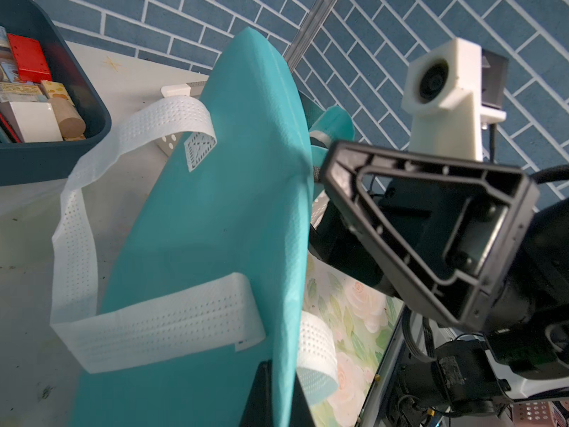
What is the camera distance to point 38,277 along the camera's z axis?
8.24 inches

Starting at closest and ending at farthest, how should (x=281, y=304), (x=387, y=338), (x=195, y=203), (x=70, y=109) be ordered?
(x=281, y=304) → (x=195, y=203) → (x=70, y=109) → (x=387, y=338)

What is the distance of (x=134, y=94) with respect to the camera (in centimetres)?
41.8

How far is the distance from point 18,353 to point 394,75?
2.657 ft

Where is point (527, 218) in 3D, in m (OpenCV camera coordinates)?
(0.091, 0.002, 0.092)

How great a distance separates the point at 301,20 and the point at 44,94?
2.125 ft

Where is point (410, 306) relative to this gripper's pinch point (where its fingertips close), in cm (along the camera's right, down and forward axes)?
(5.5, -2.0, 0.7)

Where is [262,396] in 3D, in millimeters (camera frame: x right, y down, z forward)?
(-7, 52, 69)

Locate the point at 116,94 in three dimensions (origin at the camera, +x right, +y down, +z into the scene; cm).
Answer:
(-27.4, -18.0, 39.1)

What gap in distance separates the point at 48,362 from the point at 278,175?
0.811 ft

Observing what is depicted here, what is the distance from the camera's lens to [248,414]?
0.212ft

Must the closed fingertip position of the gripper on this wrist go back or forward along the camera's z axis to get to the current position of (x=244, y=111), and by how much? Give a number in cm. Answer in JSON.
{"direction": "forward", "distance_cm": 3.5}

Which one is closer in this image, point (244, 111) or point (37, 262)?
point (244, 111)

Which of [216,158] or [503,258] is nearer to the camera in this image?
[503,258]

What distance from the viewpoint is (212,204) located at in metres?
0.130

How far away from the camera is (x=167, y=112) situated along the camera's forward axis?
0.416 ft

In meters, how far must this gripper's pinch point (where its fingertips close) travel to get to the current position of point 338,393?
0.323

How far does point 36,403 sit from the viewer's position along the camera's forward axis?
168 millimetres

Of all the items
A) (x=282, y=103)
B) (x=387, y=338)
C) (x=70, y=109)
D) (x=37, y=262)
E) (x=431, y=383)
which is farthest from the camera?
(x=387, y=338)

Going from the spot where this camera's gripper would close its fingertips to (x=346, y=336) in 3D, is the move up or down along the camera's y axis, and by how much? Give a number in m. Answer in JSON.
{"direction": "down", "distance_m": 0.146}

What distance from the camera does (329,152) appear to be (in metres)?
0.081

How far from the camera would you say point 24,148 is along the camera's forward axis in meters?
0.209

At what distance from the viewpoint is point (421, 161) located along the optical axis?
85 mm

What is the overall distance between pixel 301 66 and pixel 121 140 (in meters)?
0.772

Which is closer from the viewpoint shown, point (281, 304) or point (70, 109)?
point (281, 304)

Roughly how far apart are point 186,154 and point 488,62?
0.167 m

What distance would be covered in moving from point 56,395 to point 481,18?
0.867m
